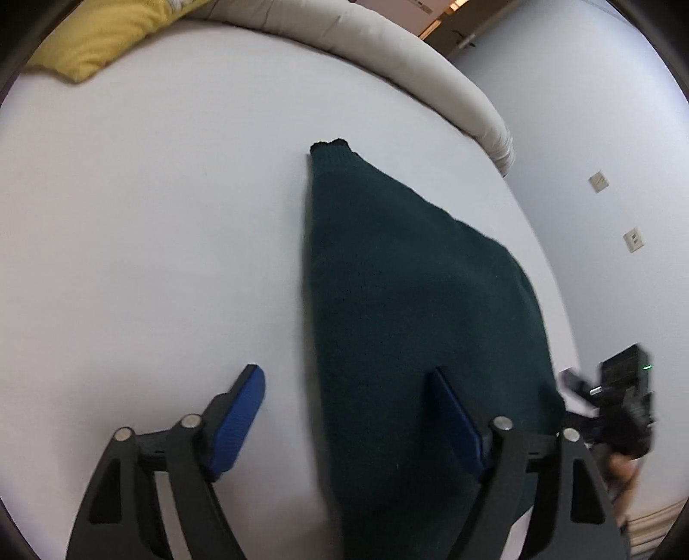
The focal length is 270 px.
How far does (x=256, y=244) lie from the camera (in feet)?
0.450

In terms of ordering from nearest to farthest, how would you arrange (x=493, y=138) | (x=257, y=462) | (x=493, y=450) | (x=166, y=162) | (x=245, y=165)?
(x=493, y=450)
(x=257, y=462)
(x=166, y=162)
(x=245, y=165)
(x=493, y=138)

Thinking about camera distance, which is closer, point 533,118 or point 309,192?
point 309,192

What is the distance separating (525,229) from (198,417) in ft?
1.917

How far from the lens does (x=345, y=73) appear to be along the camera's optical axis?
1.095 ft

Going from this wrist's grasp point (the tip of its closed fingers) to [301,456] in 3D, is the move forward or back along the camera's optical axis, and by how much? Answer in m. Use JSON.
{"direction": "back", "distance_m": 0.026}

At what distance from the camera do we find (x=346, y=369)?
11.5 centimetres

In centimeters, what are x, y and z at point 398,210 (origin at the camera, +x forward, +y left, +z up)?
(16.0, -3.5, 5.5)

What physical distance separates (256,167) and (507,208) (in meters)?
0.471

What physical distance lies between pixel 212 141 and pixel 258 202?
6.7 cm

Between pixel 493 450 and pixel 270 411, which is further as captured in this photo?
pixel 270 411

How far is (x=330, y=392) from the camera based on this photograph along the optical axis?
0.114 meters

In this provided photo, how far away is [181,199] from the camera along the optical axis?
12.2cm

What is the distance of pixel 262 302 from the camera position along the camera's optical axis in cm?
12.7

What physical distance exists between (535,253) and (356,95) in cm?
42.4

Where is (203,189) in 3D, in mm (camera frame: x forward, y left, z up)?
(132, 83, 64)

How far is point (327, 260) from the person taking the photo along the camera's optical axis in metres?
0.135

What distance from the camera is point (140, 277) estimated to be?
9.7cm

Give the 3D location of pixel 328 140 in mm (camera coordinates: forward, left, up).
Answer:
(215, 14, 146)

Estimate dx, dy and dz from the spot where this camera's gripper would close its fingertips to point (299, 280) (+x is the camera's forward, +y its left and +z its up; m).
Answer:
(0.013, 0.024, 0.044)

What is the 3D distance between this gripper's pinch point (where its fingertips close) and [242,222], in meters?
0.096

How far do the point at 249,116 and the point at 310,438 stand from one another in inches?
9.46

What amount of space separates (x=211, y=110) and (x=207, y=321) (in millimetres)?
180

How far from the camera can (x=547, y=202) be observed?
907mm

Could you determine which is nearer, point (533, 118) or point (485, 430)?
point (485, 430)

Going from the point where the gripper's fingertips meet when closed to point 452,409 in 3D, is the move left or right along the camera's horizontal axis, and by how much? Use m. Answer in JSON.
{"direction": "right", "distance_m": 0.041}

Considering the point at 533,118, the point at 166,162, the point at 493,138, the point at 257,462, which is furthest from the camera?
the point at 533,118
